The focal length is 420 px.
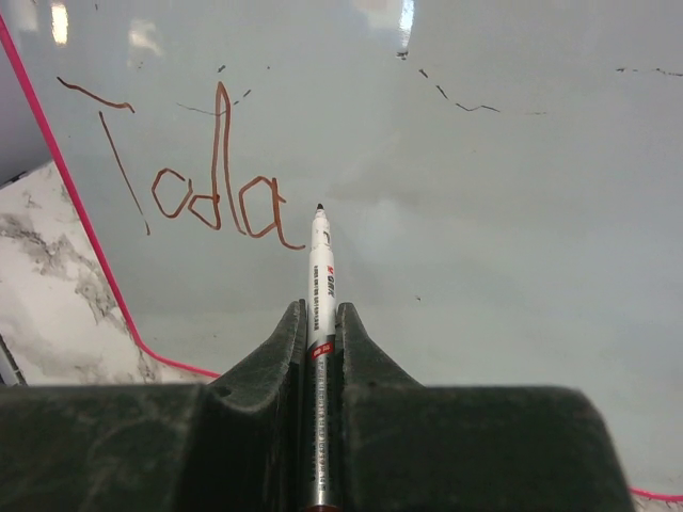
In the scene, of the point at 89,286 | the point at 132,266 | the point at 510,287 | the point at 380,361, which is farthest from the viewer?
the point at 89,286

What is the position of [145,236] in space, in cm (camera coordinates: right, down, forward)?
(-12.0, -1.4, 25.0)

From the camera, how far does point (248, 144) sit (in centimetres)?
19.1

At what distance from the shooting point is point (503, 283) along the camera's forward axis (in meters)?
0.203

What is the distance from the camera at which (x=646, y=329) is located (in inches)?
7.79

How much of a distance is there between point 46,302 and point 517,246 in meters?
0.415

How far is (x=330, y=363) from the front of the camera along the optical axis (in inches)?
4.42

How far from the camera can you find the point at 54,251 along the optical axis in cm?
41.8

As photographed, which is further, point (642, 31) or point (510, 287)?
point (510, 287)

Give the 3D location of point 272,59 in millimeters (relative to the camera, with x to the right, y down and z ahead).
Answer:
(-28, -79, 164)

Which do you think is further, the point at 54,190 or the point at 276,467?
the point at 54,190

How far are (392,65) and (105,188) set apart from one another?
17.4 cm

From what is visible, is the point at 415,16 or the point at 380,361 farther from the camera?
the point at 415,16

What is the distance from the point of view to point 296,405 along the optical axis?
8.5 cm

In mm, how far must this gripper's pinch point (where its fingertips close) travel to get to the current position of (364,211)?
66

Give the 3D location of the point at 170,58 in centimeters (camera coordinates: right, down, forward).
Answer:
(-7.4, -8.5, 17.4)

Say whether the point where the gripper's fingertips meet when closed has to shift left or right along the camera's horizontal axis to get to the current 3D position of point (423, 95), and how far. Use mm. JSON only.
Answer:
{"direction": "right", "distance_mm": 35}

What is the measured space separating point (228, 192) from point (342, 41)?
0.311ft

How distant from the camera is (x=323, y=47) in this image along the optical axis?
0.156m

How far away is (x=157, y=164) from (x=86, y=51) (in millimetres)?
56

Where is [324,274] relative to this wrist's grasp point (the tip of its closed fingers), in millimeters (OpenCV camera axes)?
(-1, -14, 4)

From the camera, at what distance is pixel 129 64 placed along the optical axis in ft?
0.593

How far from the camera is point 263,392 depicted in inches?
2.94

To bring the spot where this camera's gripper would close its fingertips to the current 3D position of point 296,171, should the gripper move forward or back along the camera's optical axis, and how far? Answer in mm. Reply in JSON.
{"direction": "forward", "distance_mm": 45}

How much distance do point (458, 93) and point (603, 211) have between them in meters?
0.076

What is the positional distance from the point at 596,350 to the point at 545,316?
0.115 ft

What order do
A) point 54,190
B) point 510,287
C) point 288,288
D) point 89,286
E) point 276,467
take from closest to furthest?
point 276,467 < point 510,287 < point 288,288 < point 89,286 < point 54,190
